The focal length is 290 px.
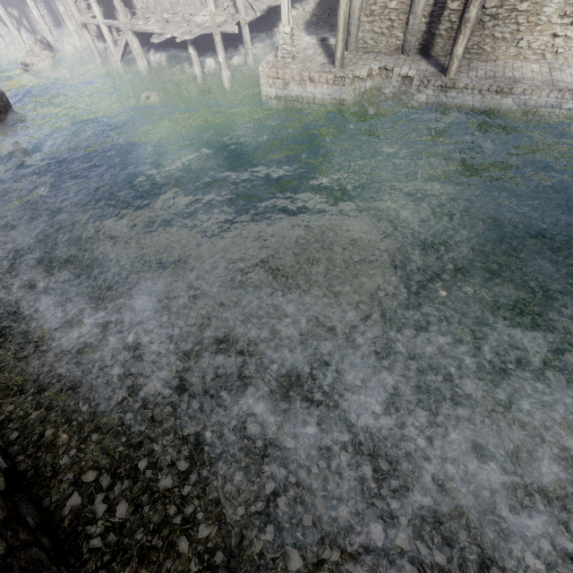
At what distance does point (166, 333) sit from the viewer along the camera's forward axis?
7.14 m

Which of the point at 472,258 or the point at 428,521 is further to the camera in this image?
the point at 472,258

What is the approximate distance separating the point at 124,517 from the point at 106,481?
2.25ft

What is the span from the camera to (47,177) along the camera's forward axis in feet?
41.7

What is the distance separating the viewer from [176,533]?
14.6 feet

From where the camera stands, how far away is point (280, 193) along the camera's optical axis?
34.7 ft

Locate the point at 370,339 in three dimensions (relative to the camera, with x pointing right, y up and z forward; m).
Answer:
(1.95, -1.24, 6.68)

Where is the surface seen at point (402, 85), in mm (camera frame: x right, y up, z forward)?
(5112, 8863, 12633)

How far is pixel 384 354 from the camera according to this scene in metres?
6.46

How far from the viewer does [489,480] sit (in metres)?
4.86

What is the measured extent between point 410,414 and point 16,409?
7.96 m

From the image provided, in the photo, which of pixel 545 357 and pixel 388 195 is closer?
pixel 545 357

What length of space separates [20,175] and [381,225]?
1593cm

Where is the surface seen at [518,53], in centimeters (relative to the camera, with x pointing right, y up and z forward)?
(981, 985, 1209)

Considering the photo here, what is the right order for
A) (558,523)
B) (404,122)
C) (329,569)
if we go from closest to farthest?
(329,569) < (558,523) < (404,122)

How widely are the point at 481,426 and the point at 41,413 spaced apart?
28.4 ft

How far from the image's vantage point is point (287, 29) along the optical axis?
41.8ft

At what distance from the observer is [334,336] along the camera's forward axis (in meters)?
6.86

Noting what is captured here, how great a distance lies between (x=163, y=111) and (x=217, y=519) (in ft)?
59.8

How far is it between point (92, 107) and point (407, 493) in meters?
23.0

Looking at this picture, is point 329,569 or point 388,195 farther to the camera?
point 388,195

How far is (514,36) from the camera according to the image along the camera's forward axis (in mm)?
11750

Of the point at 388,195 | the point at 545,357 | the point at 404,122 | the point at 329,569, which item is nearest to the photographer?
the point at 329,569
